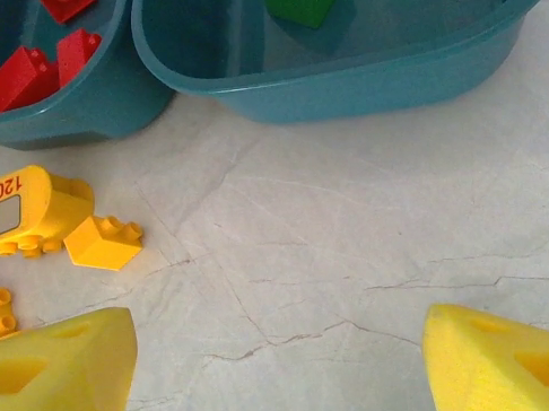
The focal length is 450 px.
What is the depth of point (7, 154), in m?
0.297
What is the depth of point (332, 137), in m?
0.209
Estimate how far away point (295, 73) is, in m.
0.149
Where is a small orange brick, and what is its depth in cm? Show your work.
Location: (103, 242)
Edges: (66, 237), (141, 246)
Apparent span = √((141 - 66)² + (246 - 237)²) = 76 px
Actual span ≈ 3.6 cm
Depth = focal length × actual span / apparent span = 450 × 3.6 / 76 = 21.3 cm
